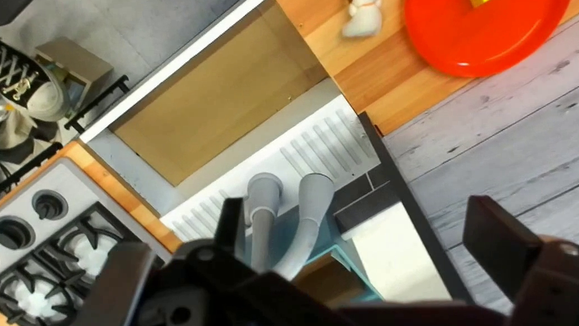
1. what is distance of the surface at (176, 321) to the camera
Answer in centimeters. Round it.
11 centimeters or so.
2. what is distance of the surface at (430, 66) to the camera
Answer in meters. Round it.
Estimated at 0.51 meters.
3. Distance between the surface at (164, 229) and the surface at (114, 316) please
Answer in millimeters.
approx 547 millimeters
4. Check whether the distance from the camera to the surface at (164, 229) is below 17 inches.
no
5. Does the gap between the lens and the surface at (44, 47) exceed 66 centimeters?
yes
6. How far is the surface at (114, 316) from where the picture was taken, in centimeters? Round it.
It's roughly 9 centimeters from the lens.
